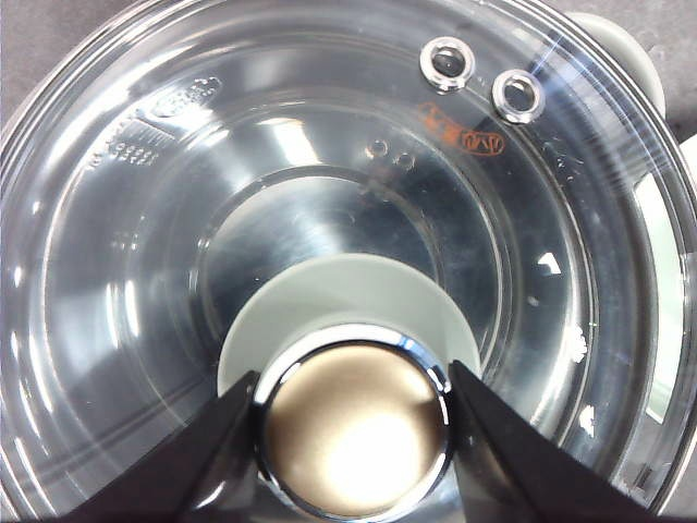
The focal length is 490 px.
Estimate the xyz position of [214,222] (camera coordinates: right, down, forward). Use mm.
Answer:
(-73, -19, 243)

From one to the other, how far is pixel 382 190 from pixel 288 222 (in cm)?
5.1

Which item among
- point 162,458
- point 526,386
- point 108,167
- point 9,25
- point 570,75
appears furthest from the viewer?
point 9,25

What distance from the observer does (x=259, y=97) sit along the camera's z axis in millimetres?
193

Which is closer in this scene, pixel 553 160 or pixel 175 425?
pixel 553 160

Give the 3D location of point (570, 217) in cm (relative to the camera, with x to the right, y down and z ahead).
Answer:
(7.7, -1.6, 18.5)

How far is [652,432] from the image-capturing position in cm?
16.3

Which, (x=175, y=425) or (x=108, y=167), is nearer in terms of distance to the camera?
(x=108, y=167)

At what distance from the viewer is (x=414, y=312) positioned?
0.11 m

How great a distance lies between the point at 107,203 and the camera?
18.8 centimetres

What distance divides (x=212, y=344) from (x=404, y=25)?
0.569ft

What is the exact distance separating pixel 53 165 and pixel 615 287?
0.645 feet

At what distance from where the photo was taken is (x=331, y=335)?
0.09m

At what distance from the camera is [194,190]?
224mm

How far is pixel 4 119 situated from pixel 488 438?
32.7cm

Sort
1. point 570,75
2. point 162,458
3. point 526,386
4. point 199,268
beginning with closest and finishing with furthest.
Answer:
point 162,458 < point 570,75 < point 526,386 < point 199,268

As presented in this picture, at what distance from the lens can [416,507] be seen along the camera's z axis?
0.07 metres

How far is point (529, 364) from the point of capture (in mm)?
213

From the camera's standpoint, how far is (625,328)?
0.584 feet

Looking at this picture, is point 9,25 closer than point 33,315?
No

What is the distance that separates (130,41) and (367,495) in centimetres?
14.4

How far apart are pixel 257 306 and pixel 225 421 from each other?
1.34 inches

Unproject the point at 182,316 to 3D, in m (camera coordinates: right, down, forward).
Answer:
(-0.088, 0.027, 0.243)
